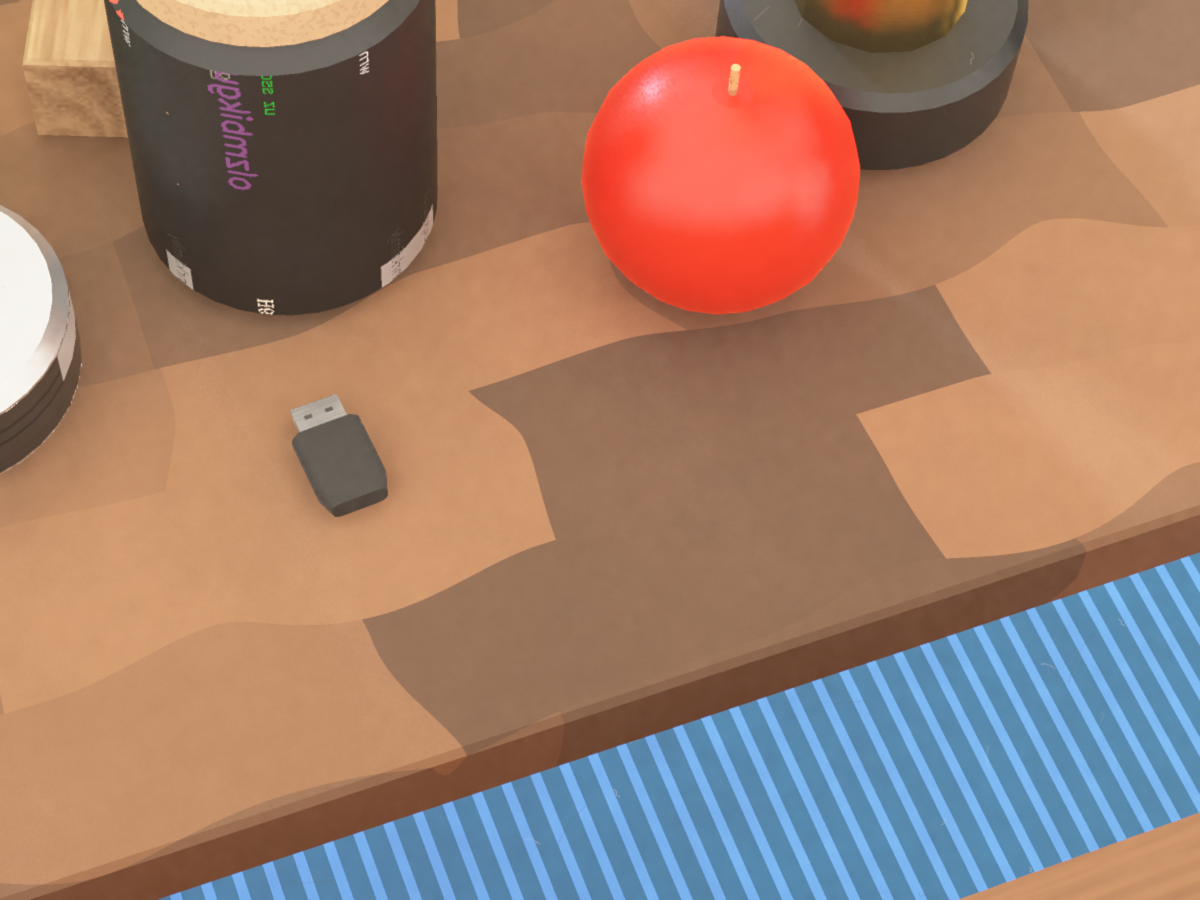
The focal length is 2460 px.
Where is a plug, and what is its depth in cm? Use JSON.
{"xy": [338, 457], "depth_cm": 68.0}
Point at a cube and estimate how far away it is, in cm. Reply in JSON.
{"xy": [72, 70], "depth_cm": 72.0}
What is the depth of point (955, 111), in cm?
73.5
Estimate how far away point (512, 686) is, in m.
0.655
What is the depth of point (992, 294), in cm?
73.1
